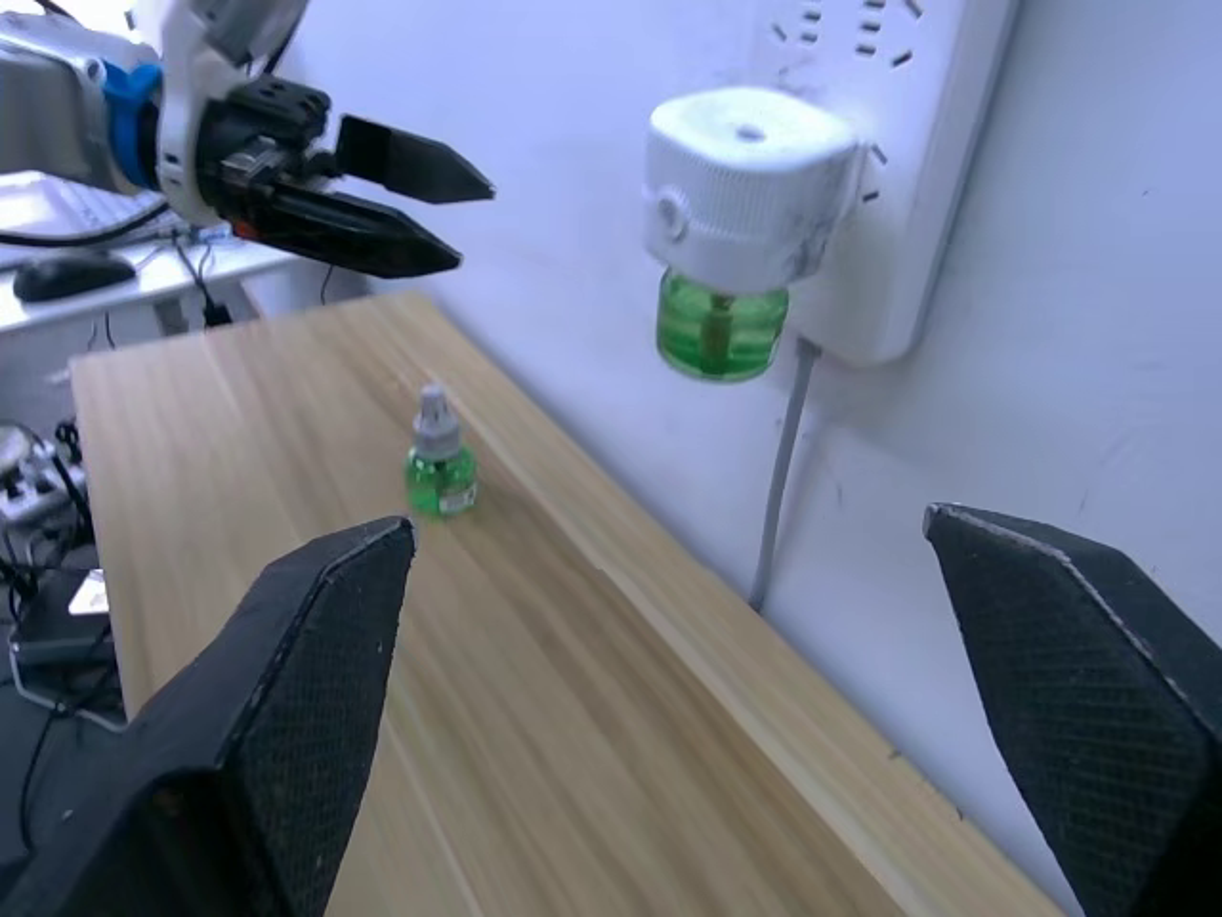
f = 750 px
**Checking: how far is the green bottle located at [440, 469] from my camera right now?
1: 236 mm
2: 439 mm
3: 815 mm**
2

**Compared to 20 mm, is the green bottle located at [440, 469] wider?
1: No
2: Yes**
2

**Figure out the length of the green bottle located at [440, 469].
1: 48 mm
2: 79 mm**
2

